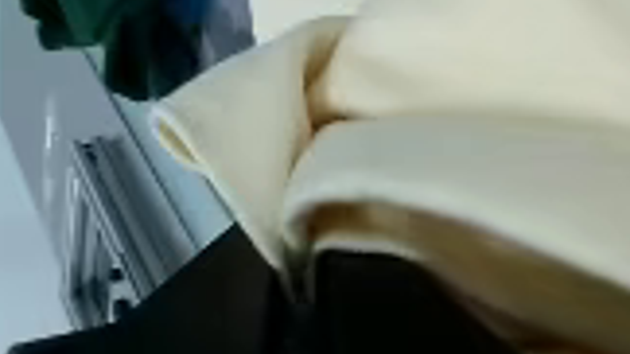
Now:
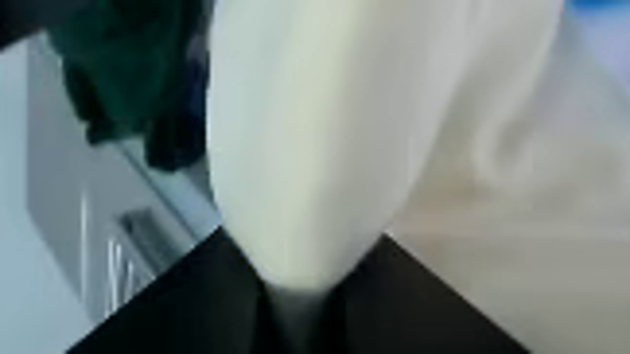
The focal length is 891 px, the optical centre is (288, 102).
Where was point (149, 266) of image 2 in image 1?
[108, 211]
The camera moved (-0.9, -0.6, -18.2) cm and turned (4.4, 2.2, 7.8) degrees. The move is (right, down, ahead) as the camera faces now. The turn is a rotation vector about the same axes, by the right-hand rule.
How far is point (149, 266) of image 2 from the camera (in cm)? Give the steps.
Same point in image 1: (108, 211)
Lens distortion: small
With the camera's turn undone = (108, 211) rotated by (-4.4, -2.2, -7.8) degrees = (91, 309)
Parallax in x = 91 - 149 = -58 px
Pixels from centre = 91 - 288 = -197 px
Depth = (focal length * move right - pixels from centre * move ahead) / parallax = (891 * (-0.9) - (-197) * (-18.2)) / (-58) = (-801.9 - 3585.4) / (-58) = -4387.3 / (-58) = 75.6 cm
